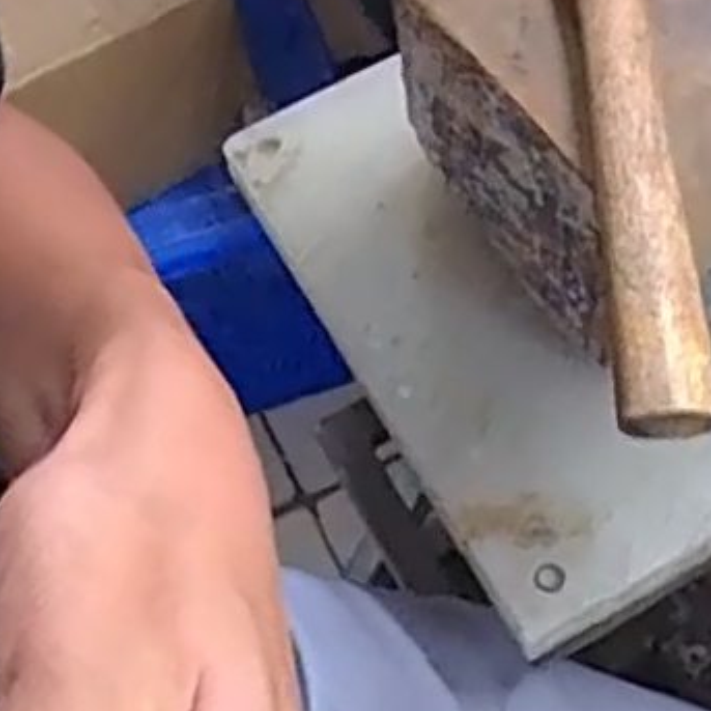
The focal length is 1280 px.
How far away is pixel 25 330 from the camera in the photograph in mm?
304

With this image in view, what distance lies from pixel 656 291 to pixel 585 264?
0.358 ft

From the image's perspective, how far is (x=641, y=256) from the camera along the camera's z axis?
379 mm

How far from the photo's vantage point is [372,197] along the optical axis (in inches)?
23.27

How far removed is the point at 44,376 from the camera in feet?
0.95

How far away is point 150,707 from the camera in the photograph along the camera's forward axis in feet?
0.60

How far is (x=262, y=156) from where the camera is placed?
2.025ft

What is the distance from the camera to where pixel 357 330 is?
0.57 m

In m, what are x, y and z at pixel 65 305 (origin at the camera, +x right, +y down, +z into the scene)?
(-0.065, -0.012, 0.293)

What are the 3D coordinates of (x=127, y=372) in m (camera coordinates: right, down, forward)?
(-0.043, 0.003, 0.246)

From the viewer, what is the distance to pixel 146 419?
23.3 cm

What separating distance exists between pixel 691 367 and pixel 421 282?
22.4cm

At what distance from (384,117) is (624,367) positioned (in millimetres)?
268

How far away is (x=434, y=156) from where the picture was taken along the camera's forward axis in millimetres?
572

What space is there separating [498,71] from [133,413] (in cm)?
25.0

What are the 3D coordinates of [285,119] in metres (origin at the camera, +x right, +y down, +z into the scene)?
(-0.035, -0.117, 0.625)

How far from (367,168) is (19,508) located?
1.338 ft
